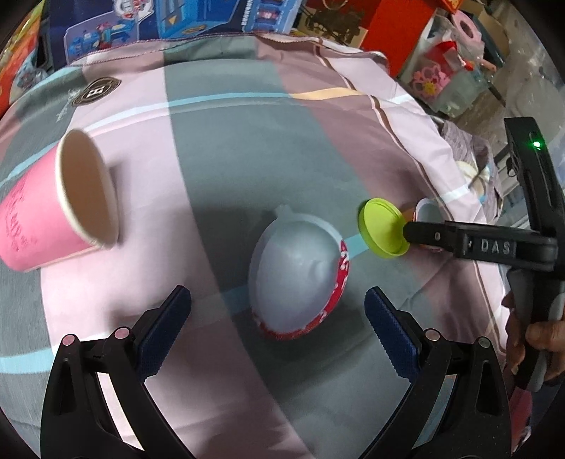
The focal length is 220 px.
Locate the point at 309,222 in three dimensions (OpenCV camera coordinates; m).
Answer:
(0.019, -0.004, 0.125)

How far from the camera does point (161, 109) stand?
180 millimetres

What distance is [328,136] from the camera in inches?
8.77

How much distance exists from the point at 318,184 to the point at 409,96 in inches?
12.95

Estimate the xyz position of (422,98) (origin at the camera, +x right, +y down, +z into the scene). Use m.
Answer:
(0.450, -0.402, 0.461)

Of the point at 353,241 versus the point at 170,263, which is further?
the point at 353,241

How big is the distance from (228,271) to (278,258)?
0.109ft

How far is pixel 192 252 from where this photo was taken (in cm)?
12.7

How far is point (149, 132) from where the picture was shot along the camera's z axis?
162 mm

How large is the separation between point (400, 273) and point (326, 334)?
9.0cm

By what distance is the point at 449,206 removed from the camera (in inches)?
9.43

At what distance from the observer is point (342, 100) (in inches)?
10.53

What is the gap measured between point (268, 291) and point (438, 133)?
0.392 metres

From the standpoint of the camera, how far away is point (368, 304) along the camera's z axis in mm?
108

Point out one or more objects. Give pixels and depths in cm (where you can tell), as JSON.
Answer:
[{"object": "pink paper cup", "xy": [53, 208]}, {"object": "green lid", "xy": [381, 227], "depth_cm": 17.5}, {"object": "striped cloth", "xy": [247, 159], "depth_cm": 17.4}]

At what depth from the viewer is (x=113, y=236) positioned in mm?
106

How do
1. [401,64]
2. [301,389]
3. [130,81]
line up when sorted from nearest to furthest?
1. [301,389]
2. [130,81]
3. [401,64]

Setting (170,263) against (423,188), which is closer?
(170,263)
